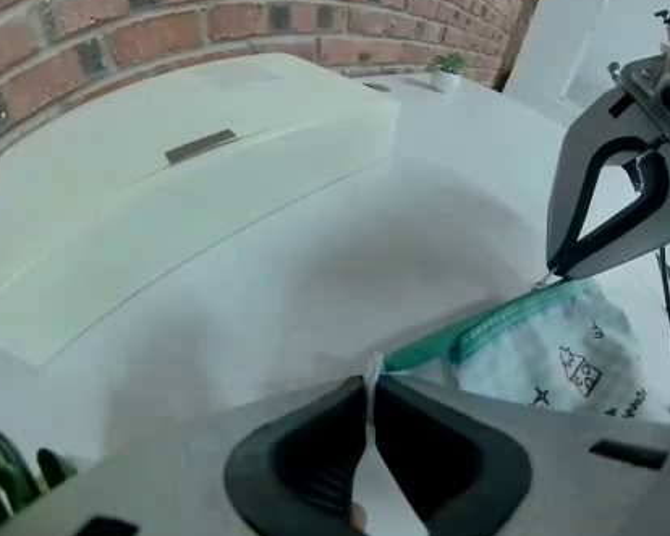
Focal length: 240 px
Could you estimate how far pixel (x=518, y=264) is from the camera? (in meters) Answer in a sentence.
Pixel (x=518, y=264) sits 0.156 m from the camera.
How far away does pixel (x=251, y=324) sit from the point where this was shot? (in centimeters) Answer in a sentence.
Pixel (x=251, y=324) sits 12.6 cm from the camera.
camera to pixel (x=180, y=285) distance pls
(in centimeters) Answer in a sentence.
Pixel (x=180, y=285) appears at a camera distance of 13.7 cm.
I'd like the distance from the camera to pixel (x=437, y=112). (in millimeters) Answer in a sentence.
The range from the camera to pixel (x=437, y=112) is 331 mm.
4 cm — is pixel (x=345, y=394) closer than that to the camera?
no
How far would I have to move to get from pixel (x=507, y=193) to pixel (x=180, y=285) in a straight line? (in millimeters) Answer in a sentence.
Between pixel (x=507, y=193) and pixel (x=180, y=285), the distance is 293 mm.
